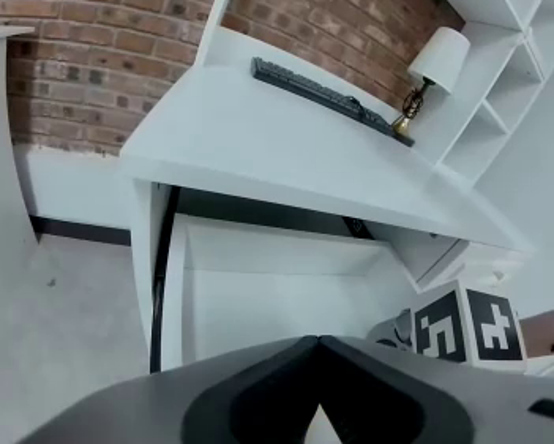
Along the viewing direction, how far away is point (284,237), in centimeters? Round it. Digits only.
31
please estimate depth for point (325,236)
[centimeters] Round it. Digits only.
34
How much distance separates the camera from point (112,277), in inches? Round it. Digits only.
36
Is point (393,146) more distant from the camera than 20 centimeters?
Yes.
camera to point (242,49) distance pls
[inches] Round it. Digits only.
21
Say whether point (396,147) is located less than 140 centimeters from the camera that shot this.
Yes.
